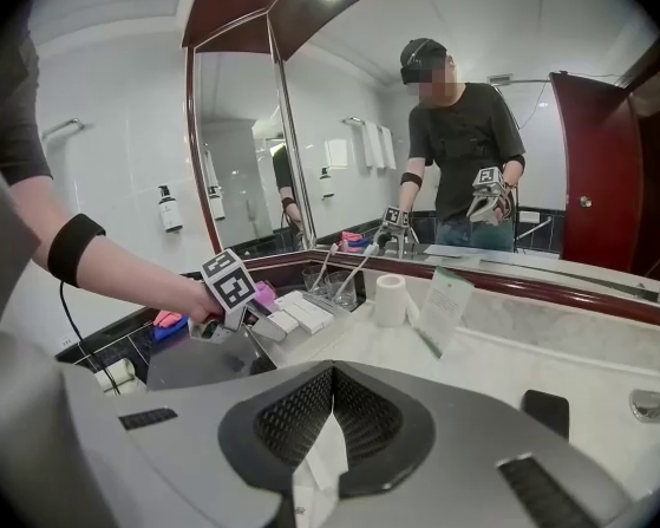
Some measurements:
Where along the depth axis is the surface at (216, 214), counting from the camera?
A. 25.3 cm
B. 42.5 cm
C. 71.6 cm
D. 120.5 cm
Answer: C
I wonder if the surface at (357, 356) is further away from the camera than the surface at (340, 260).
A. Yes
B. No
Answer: B
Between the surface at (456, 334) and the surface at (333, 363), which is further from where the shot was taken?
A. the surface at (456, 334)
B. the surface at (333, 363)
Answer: A
